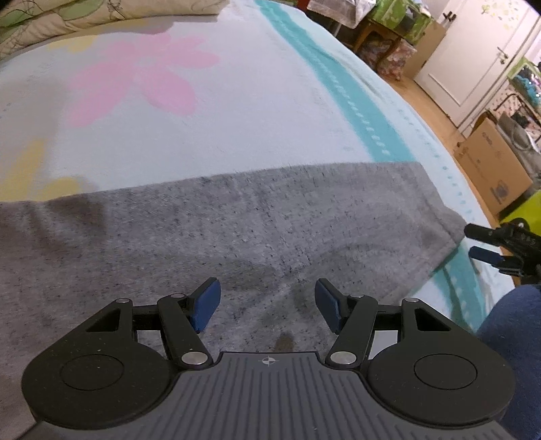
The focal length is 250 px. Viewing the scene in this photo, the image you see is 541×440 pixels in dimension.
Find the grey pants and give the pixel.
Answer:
(237, 230)

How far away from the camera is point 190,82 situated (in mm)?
236

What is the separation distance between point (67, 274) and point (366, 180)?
262 mm

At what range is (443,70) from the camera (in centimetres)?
140.2

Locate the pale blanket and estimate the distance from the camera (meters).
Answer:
[210, 128], 0.204 meters

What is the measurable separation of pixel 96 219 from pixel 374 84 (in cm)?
51.1

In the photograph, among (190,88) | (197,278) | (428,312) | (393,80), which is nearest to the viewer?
(428,312)

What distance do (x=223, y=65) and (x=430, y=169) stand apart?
32.5cm

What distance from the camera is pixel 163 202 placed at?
6.34 inches

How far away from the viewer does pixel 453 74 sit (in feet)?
4.416

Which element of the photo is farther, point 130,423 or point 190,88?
point 190,88

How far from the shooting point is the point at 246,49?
323mm

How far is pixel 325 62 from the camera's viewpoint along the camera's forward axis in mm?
389

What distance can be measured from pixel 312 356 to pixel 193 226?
12.2cm

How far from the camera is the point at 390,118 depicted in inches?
13.65

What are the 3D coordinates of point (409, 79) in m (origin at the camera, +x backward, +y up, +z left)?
(-1.596, 1.273, -1.183)

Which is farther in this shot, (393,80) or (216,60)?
(393,80)

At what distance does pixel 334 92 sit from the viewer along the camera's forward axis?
32.7cm

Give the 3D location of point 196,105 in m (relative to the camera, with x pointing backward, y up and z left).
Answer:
(-0.217, 0.123, 0.068)
